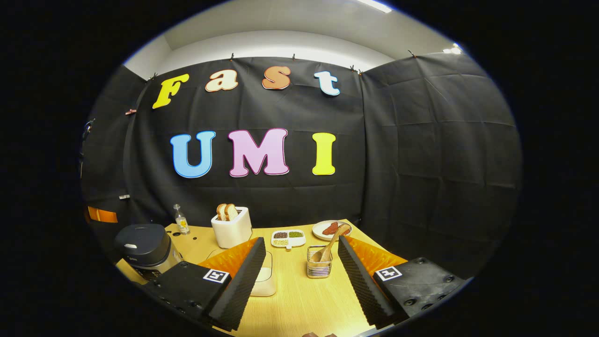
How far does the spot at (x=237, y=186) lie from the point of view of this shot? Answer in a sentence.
Its depth is about 82 centimetres.
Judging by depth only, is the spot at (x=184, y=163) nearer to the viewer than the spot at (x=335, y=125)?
Yes.
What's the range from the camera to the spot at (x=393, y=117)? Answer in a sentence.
It's roughly 89 centimetres from the lens.
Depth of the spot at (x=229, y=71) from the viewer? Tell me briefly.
74 centimetres from the camera.
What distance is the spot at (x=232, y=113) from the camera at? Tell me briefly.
Around 79 centimetres.
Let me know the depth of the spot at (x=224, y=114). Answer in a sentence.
That's 77 centimetres.
